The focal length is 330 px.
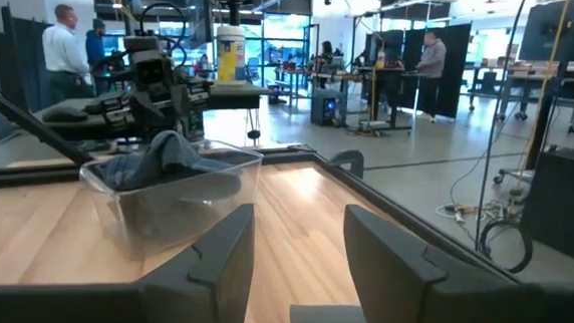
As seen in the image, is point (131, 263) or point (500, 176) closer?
point (131, 263)

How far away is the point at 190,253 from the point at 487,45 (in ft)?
20.37

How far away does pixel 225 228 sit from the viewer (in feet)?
0.27

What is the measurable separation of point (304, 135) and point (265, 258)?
4.13 m

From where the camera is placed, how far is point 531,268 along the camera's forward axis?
5.923 feet

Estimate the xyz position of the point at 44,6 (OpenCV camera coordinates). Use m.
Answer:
(-3.229, -2.065, 4.161)

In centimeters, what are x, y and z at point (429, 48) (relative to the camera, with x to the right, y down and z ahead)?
(195.4, -154.7, 453.5)

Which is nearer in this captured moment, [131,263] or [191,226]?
[131,263]

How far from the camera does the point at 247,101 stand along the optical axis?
1154 mm

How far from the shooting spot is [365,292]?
0.09 m

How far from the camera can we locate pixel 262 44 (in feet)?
18.09

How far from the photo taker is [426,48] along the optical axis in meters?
4.56

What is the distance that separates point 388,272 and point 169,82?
55.2cm

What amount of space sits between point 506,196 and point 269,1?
14.255 ft

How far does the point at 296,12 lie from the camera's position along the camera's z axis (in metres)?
5.61

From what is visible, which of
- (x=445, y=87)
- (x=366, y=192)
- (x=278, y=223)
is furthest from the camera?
(x=445, y=87)

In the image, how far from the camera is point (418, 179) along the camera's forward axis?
3166 millimetres
